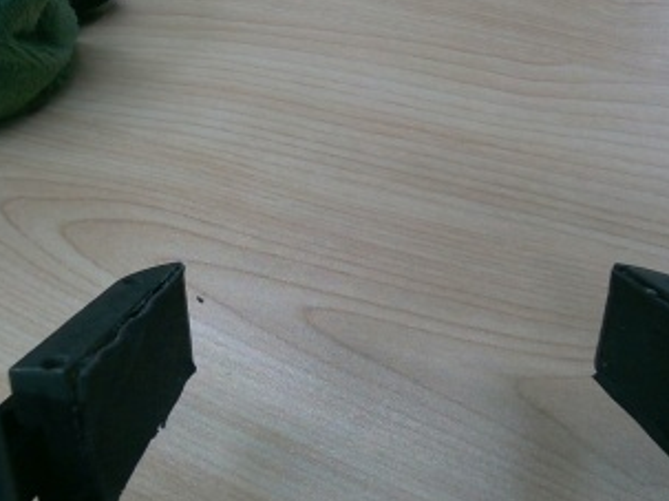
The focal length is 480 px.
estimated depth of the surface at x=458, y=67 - 7.3 inches
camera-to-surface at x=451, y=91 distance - 7.0 inches
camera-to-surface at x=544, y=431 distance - 4.4 inches
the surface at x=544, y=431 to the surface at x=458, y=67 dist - 5.4 inches
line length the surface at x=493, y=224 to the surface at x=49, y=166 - 6.2 inches
